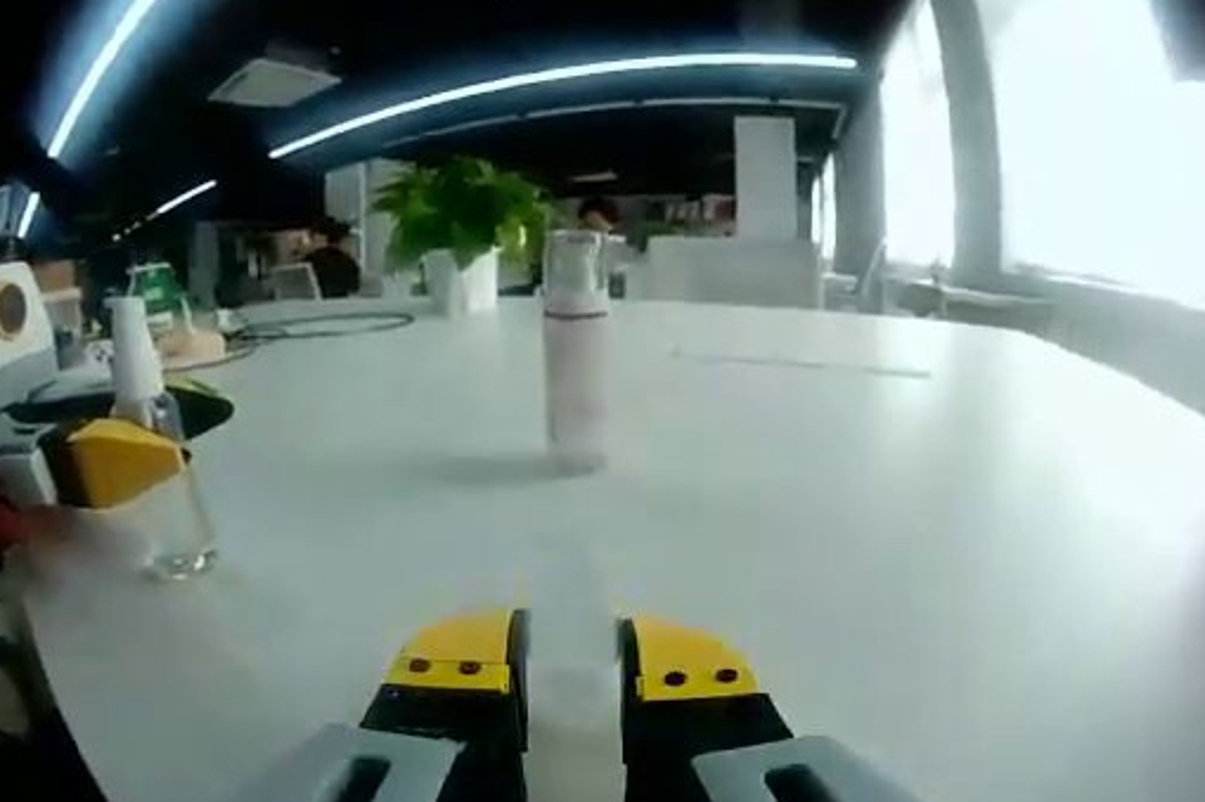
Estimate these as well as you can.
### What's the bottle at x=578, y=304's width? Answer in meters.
0.030 meters

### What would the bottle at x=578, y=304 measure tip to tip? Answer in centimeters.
12.2 centimeters

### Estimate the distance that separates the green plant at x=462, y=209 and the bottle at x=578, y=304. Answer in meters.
0.710 meters

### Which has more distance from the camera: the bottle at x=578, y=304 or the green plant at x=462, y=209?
The green plant

